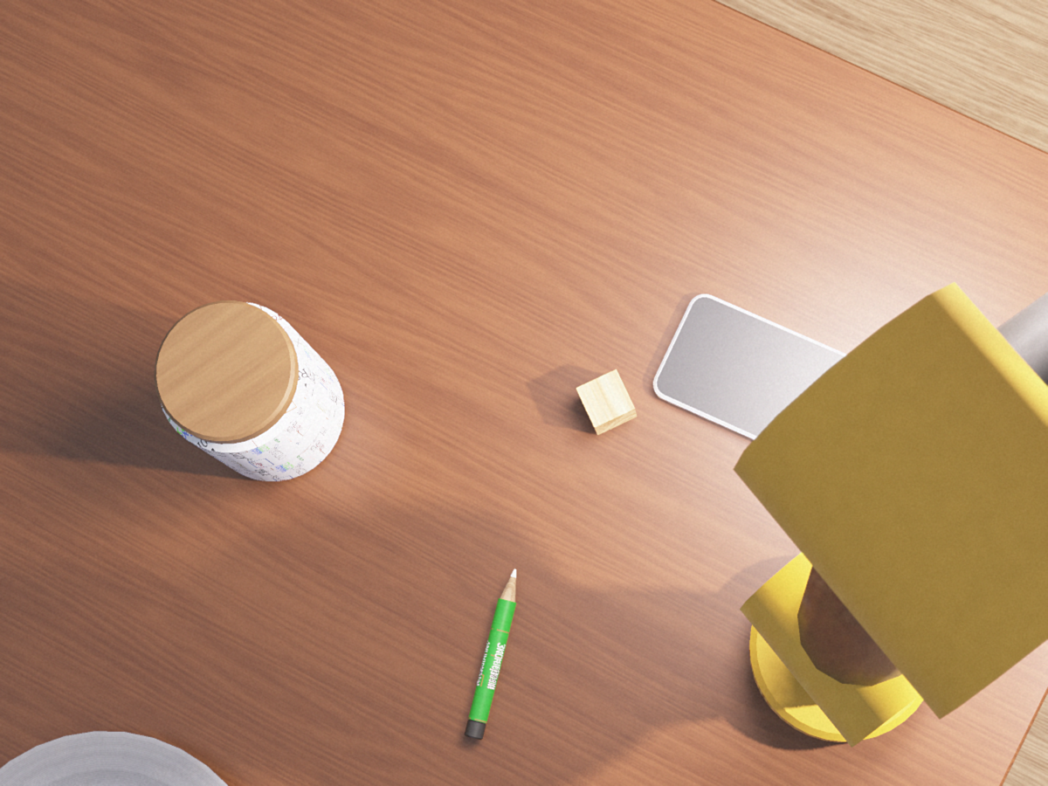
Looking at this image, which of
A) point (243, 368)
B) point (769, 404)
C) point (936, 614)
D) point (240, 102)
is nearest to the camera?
point (936, 614)

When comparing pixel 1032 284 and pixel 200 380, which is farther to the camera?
pixel 1032 284

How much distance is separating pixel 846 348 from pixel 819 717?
0.23m

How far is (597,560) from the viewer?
48.52 inches

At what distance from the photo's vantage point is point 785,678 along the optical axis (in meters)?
1.17

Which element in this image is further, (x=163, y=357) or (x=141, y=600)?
(x=141, y=600)

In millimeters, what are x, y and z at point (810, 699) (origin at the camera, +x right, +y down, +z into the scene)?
(169, 180, 1168)

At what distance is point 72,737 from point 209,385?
25.2 centimetres

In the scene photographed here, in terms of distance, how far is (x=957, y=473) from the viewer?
526 millimetres

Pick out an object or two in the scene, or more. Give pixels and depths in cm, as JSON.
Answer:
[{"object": "jar", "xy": [248, 390], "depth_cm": 113.6}]

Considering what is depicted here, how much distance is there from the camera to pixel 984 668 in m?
0.53

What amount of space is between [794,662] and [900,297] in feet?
1.04

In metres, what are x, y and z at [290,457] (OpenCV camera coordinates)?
(-0.142, 0.039, 1.205)

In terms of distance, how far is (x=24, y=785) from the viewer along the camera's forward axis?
1.23 metres

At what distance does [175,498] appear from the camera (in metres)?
1.27

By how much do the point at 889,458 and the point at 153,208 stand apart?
0.86 metres

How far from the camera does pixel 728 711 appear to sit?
1206 mm

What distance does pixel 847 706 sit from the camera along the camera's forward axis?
1.00 metres
